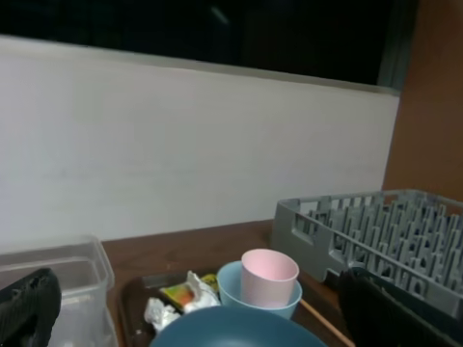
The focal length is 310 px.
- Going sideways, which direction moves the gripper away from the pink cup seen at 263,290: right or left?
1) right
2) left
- 2) left
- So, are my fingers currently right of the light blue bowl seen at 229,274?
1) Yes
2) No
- 2) No
